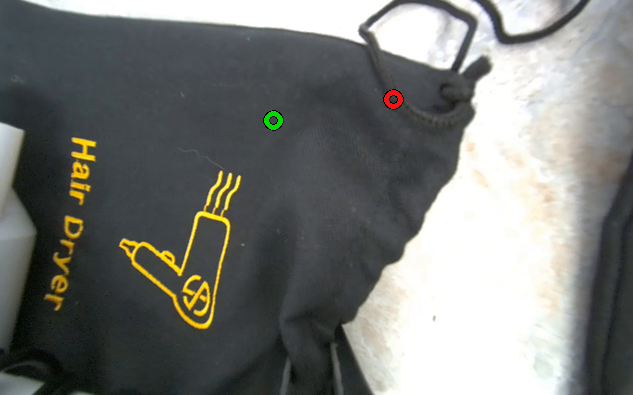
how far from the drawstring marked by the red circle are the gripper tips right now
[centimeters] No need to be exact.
9

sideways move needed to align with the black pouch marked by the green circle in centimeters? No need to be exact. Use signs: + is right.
-2

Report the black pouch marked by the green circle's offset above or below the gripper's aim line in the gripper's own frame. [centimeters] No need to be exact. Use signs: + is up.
7

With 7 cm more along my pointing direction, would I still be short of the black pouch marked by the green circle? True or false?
false

